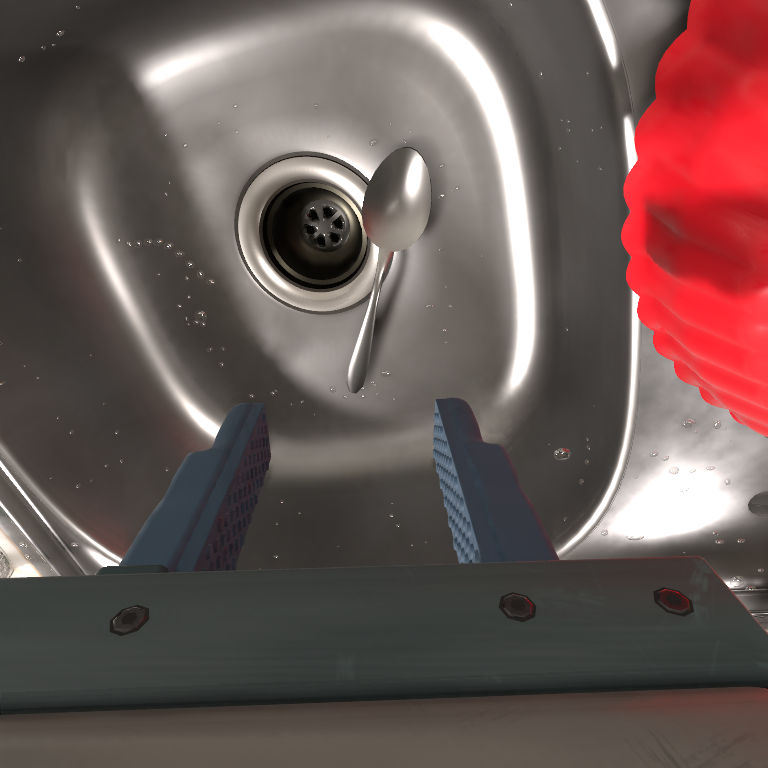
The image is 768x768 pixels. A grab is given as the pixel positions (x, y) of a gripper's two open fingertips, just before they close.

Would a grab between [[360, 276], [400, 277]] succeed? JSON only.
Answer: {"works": true}

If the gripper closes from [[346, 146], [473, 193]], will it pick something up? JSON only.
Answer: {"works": false, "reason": "slips"}

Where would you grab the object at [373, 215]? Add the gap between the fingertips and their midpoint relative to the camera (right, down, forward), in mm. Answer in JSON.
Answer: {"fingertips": [[355, 281], [399, 288]], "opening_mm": 30, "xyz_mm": [-4, -66, 342]}

